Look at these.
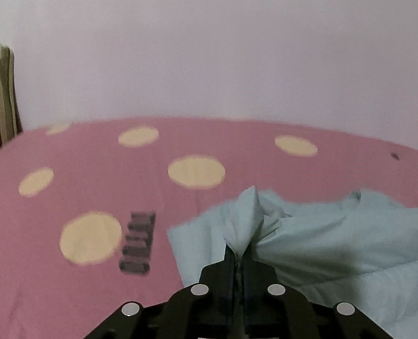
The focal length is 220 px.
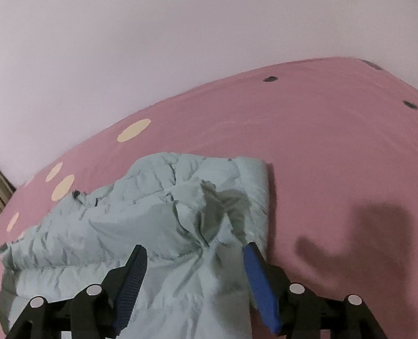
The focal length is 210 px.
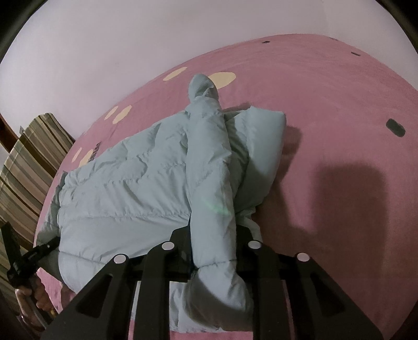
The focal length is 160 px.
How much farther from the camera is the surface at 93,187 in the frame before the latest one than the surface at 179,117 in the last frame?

21.2 centimeters

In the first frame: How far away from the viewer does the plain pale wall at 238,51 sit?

approx. 54.6 centimeters

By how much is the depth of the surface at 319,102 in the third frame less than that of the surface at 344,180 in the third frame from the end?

22.7 centimeters

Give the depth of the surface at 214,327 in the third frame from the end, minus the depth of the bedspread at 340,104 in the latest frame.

-9.8 centimeters

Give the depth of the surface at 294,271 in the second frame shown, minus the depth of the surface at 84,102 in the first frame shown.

-48.1 centimeters

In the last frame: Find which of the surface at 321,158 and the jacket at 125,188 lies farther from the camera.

the jacket at 125,188

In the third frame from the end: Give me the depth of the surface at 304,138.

approx. 55.2 centimeters

